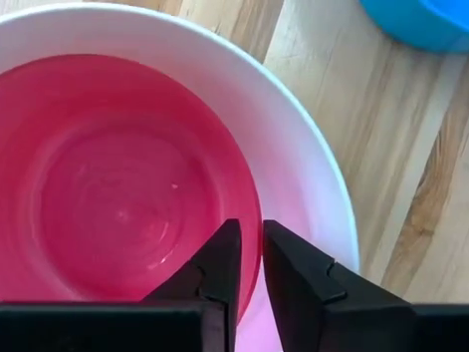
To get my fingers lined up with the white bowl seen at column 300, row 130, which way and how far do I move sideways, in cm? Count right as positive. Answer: 1.3
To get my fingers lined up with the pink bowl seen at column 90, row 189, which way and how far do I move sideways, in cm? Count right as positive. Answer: -6.8
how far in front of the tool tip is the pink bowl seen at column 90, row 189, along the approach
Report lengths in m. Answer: 0.035
